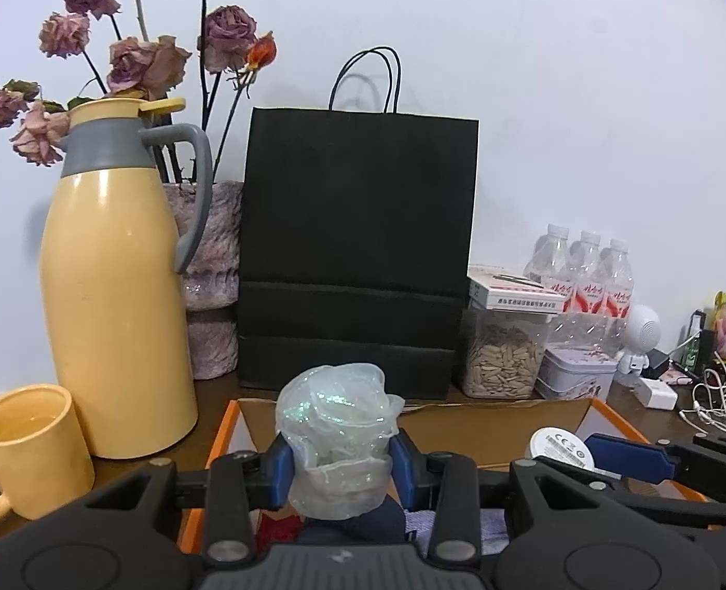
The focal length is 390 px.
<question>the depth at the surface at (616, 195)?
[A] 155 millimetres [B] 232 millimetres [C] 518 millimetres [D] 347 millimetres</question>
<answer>[C] 518 millimetres</answer>
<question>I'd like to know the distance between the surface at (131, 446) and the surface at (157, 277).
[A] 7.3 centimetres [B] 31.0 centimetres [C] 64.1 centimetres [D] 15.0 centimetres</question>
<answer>[D] 15.0 centimetres</answer>
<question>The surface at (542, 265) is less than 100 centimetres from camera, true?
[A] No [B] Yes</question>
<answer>[B] Yes</answer>
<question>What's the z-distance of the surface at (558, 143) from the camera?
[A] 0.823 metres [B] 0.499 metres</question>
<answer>[B] 0.499 metres</answer>
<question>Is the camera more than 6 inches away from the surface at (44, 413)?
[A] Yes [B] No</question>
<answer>[A] Yes</answer>
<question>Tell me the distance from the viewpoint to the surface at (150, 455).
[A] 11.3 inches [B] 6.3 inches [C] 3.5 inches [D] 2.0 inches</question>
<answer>[A] 11.3 inches</answer>
